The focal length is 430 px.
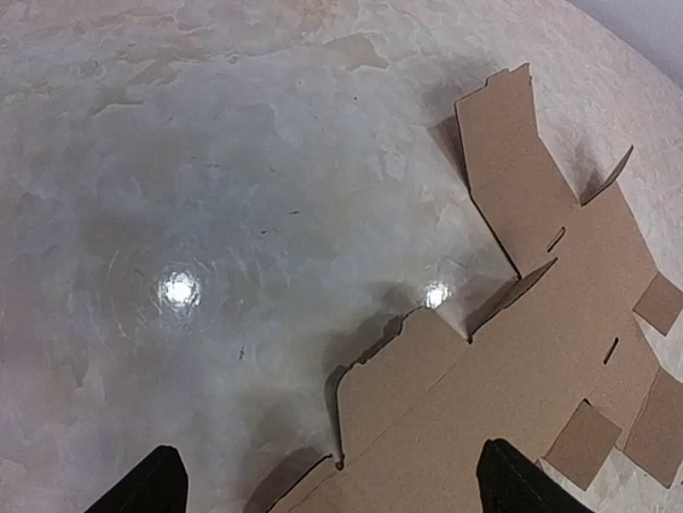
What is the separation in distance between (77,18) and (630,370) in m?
0.471

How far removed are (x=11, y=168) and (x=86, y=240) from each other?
0.056m

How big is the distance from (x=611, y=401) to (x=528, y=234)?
15.5cm

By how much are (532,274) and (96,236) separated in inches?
10.06

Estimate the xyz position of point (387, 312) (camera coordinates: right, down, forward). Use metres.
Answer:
(0.024, 0.029, 0.220)

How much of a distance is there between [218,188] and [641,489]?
0.434 m

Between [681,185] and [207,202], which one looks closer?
[207,202]

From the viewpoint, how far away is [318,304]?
207mm

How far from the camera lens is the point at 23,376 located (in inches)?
5.78

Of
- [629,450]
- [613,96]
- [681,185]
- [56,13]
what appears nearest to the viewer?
[56,13]

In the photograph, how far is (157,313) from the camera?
0.177 m

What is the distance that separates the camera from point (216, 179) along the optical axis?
0.199 meters

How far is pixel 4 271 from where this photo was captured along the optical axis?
15.1 centimetres

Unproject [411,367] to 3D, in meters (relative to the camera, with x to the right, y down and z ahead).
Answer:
(0.036, 0.056, 0.211)

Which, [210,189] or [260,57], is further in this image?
[260,57]

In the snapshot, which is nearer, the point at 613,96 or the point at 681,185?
the point at 613,96

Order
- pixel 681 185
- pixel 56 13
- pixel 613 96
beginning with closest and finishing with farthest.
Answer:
pixel 56 13 → pixel 613 96 → pixel 681 185

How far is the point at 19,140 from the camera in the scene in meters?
0.162

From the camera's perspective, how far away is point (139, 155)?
0.186 meters

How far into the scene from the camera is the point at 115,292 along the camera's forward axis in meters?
0.171

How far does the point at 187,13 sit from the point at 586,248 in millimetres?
322

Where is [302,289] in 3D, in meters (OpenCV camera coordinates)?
(-0.019, 0.016, 0.205)

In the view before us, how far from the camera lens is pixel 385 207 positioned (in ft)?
0.760
